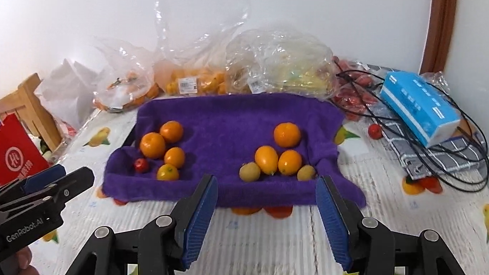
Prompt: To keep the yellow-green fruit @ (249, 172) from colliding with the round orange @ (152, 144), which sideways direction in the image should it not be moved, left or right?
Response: left

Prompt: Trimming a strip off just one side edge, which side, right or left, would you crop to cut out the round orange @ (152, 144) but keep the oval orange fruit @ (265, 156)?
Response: left

